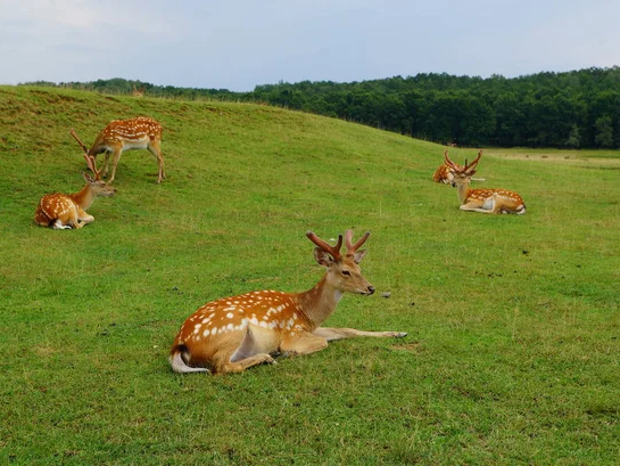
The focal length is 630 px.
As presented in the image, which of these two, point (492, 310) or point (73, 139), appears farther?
point (73, 139)

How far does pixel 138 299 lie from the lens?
839cm

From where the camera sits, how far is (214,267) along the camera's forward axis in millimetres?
10212

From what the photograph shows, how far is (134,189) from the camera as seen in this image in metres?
15.8

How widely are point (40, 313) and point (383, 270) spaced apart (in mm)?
4934

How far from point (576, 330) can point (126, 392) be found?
4588 millimetres

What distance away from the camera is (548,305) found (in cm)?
775

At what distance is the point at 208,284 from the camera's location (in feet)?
30.0

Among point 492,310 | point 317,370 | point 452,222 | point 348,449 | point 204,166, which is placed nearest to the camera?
point 348,449

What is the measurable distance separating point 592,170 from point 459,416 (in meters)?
24.1

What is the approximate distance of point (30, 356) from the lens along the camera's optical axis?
617 cm

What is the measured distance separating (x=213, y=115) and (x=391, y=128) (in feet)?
126

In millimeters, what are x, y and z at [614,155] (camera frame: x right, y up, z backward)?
(21034, 5338, -43315)

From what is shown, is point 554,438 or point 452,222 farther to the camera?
point 452,222

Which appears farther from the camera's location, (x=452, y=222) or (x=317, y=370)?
(x=452, y=222)

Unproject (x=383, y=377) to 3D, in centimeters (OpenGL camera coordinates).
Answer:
(64, -125, -541)

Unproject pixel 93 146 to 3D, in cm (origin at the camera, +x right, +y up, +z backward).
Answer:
(-563, 225, -1630)

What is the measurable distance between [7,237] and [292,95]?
4293 centimetres

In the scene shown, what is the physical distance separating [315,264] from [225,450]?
20.1 ft

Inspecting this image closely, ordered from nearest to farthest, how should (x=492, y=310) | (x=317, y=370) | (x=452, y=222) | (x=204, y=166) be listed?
(x=317, y=370), (x=492, y=310), (x=452, y=222), (x=204, y=166)

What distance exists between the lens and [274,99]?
50.7 m

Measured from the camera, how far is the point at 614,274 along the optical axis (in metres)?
9.30

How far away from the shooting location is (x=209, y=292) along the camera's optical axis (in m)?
8.67
